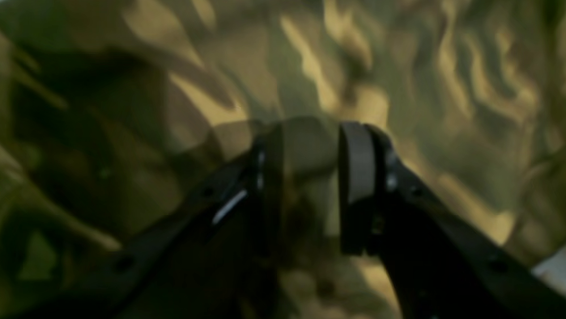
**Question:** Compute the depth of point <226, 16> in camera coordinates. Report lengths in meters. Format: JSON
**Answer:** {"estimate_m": 0.131}

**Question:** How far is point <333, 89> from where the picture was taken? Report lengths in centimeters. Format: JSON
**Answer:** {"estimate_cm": 13.9}

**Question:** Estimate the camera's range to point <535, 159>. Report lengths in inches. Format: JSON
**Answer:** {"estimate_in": 6.5}

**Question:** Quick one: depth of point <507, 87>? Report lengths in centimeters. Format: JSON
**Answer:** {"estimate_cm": 15.8}

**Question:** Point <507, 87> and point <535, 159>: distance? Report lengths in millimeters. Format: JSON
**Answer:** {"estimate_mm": 47}

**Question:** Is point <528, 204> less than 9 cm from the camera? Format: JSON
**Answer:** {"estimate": false}

